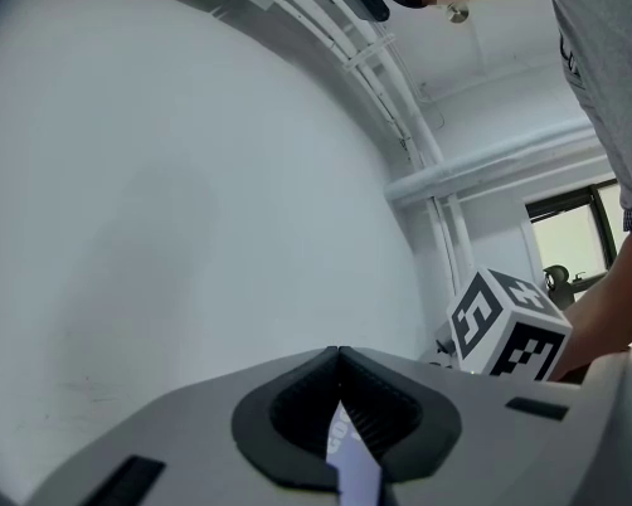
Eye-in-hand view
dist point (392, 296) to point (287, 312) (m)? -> That's roughly 0.703 metres.
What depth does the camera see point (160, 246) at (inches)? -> Around 12.2 inches.
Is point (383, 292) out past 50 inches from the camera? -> nope
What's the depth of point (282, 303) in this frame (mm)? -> I'd say 492 millimetres.
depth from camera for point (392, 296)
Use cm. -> Depth: 98.6 centimetres.
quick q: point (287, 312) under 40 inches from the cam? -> yep
